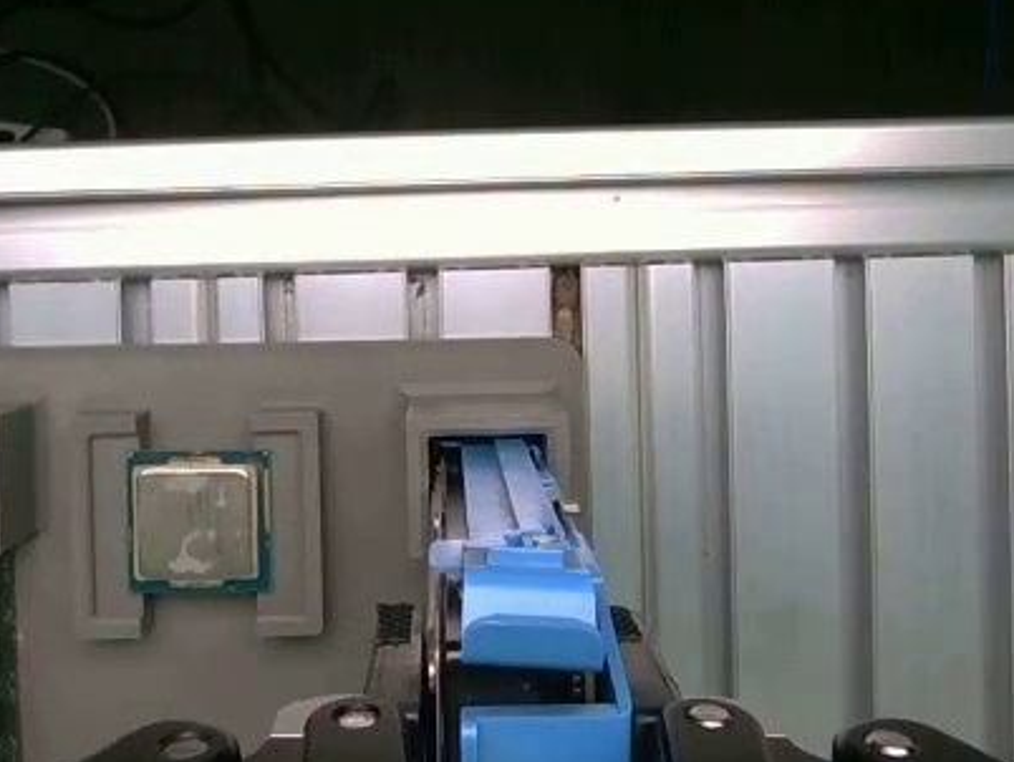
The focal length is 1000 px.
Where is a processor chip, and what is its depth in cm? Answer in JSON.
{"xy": [198, 508], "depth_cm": 25.8}
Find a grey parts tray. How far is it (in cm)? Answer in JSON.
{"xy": [344, 415], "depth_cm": 27.0}
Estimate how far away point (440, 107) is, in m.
1.112
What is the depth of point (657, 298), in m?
0.280
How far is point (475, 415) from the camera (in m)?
0.246
